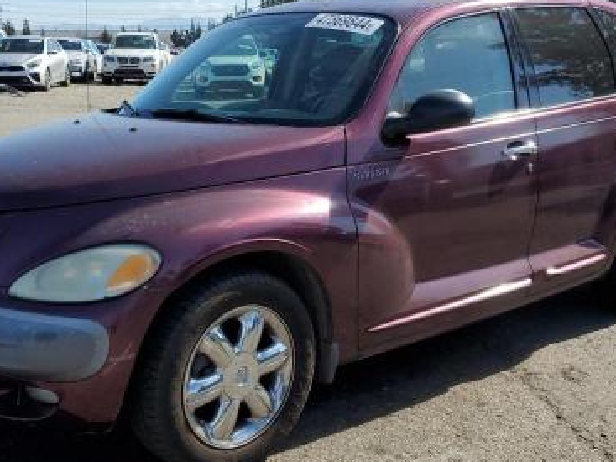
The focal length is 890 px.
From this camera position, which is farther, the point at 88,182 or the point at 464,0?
the point at 464,0

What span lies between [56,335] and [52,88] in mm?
26234

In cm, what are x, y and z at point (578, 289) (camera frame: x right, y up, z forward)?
(173, -38, 584)

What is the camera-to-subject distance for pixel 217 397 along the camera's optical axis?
3.25 meters

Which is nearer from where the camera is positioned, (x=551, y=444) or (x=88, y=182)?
(x=88, y=182)

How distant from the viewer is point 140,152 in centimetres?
335

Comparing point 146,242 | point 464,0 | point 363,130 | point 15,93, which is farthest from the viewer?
point 15,93

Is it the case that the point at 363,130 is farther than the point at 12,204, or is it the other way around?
the point at 363,130

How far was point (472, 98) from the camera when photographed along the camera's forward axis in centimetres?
420

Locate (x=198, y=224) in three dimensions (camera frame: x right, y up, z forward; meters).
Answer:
(-0.38, 0.02, 3.09)

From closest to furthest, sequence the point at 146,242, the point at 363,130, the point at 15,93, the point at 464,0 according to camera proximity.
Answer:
the point at 146,242 → the point at 363,130 → the point at 464,0 → the point at 15,93

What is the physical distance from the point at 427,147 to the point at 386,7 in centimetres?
76

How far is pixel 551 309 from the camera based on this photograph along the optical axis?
18.1 feet

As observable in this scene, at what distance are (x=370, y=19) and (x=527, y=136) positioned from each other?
963 millimetres

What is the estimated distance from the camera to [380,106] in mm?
3775

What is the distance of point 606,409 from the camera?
4.08 meters

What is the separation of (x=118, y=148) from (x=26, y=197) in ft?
1.60

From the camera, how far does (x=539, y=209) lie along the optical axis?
444 cm

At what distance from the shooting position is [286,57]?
4.15m

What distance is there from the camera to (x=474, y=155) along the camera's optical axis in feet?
13.4

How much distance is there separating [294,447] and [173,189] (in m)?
1.20

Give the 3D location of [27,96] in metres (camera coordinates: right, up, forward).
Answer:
(-7.46, 3.58, 23.24)

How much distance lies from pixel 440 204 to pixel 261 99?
92 centimetres
